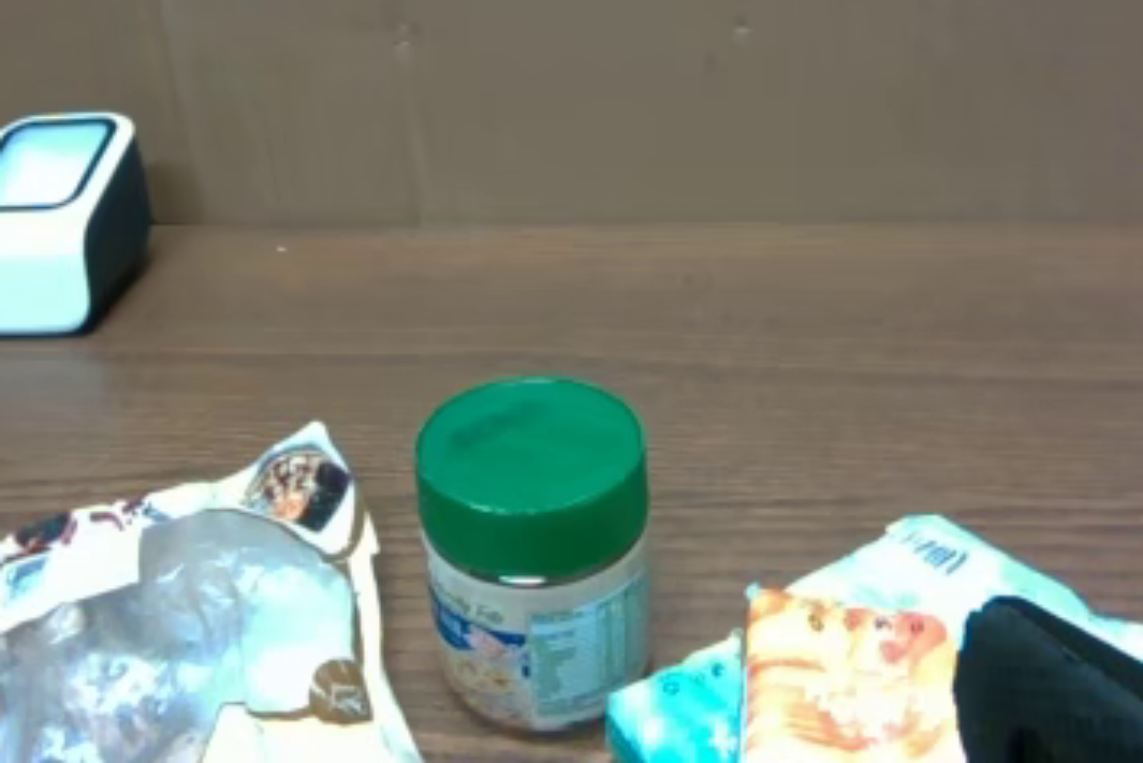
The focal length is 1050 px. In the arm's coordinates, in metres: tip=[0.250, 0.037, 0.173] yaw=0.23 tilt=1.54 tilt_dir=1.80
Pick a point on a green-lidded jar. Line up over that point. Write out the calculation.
Green-lidded jar: pixel (529, 455)
Going straight down, the gripper lands: below the picture
Gap right in the picture ≈ 0.010 m
Gap up in the picture ≈ 0.168 m
Picture right, in the arm's axes = (cos(yaw), sin(yaw)) = (cos(0.23), sin(0.23)) = (0.974, 0.228)
Picture up, in the arm's axes = (-sin(yaw), cos(yaw)) = (-0.228, 0.974)
Move = gap right × picture right + gap up × picture up = 0.010 × (0.974, 0.228) + 0.168 × (-0.228, 0.974) = (-0.029, 0.166) m
New position = tip + move = (0.250, 0.037) + (-0.029, 0.166) = (0.221, 0.203) m
Distance to move = √((-0.029)² + 0.166²) = 0.169 m
Lined up already (within 0.02 m)? 0.169 ≥ 0.02, so no
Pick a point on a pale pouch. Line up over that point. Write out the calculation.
Pale pouch: pixel (172, 706)
Going straight down, the gripper lands: below the picture
Gap right in the picture ≈ -0.095 m
Gap up in the picture ≈ 0.136 m
Picture right, in the arm's axes = (cos(yaw), sin(yaw)) = (cos(0.23), sin(0.23)) = (0.974, 0.228)
Picture up, in the arm's axes = (-sin(yaw), cos(yaw)) = (-0.228, 0.974)
Move = gap right × picture right + gap up × picture up = -0.095 × (0.974, 0.228) + 0.136 × (-0.228, 0.974) = (-0.124, 0.111) m
New position = tip + move = (0.250, 0.037) + (-0.124, 0.111) = (0.126, 0.148) m
Distance to move = √((-0.124)² + 0.111²) = 0.166 m
Lined up already (within 0.02 m)? 0.166 ≥ 0.02, so no
